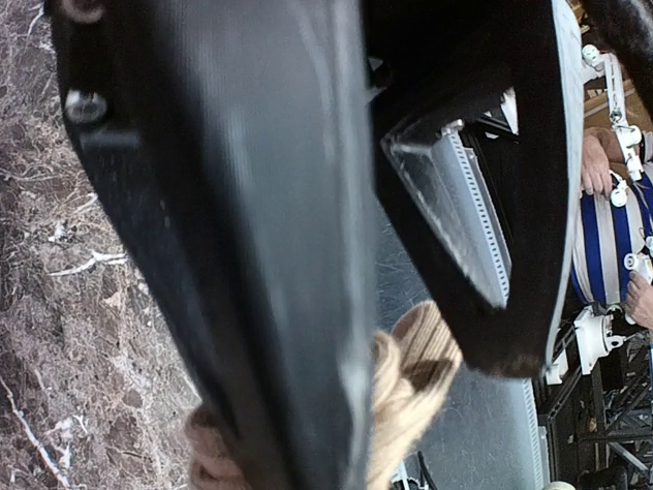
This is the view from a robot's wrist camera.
Q: Do you think the surface at (600, 371) or the surface at (498, 337) is closer to the camera?
A: the surface at (498, 337)
Q: The surface at (482, 354) is how far from the camera in cm?
A: about 6.7 centimetres
Q: How much extra depth does the surface at (484, 393) have over the surface at (91, 394) in cm?
A: about 26.0 centimetres
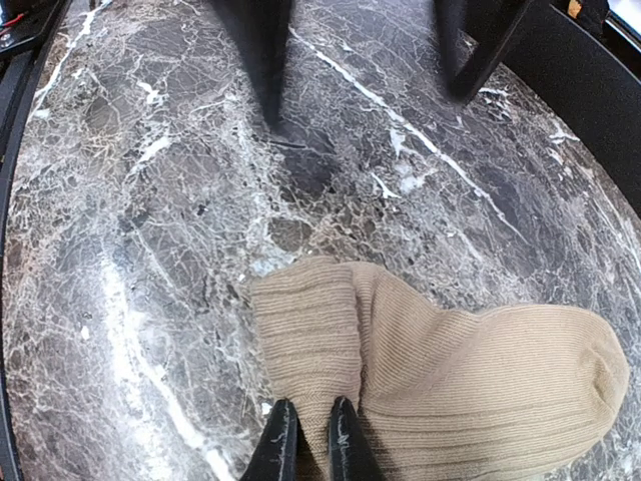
Q: Do you think the surface at (505, 316) or the surface at (127, 17) is closer to the camera?
A: the surface at (505, 316)
Q: The surface at (449, 371) is how far from the camera in cm?
A: about 11.6 centimetres
Q: How much extra depth does the surface at (73, 136) have over the surface at (157, 324) in cm?
A: about 3.6 centimetres
